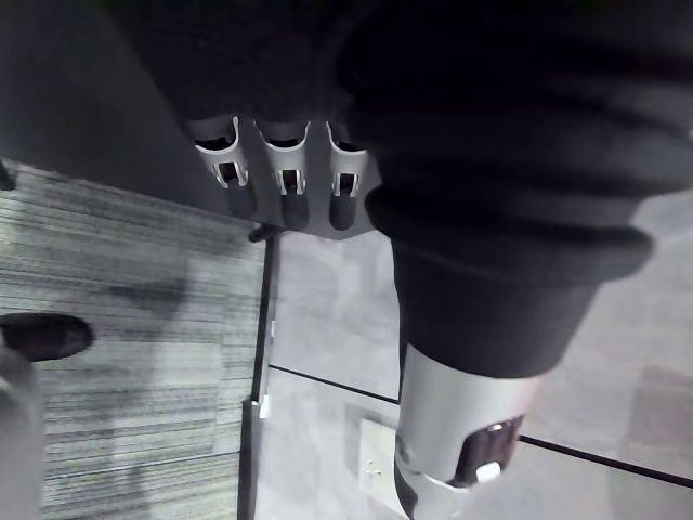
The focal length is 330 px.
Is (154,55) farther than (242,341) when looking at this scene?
No

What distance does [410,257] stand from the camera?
0.07 m

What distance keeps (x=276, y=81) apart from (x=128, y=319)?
636 millimetres

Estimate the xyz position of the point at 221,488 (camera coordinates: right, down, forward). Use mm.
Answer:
(-256, 418, 631)

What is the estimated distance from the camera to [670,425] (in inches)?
9.13

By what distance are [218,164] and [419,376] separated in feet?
0.35

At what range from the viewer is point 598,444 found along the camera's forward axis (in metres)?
0.27

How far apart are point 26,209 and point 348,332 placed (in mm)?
538

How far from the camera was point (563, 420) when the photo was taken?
0.29 meters

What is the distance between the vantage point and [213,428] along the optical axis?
0.63 meters

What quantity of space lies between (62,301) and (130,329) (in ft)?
0.34

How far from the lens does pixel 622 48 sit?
0.04 meters

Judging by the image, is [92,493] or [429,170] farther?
[92,493]

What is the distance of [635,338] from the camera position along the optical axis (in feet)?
0.84

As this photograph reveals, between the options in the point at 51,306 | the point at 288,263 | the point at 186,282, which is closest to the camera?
the point at 51,306

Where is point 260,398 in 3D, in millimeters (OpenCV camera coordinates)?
(-194, 262, 673)

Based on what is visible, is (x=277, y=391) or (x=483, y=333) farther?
(x=277, y=391)

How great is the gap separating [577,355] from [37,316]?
69.0 centimetres

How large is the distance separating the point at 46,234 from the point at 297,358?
1.563ft

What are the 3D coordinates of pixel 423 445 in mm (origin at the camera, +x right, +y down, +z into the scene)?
(20, 52, 97)

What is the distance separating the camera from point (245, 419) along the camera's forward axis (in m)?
0.66

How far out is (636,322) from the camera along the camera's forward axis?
25.6 cm

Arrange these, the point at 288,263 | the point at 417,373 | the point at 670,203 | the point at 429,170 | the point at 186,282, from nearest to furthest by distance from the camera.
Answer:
the point at 429,170 → the point at 417,373 → the point at 670,203 → the point at 186,282 → the point at 288,263
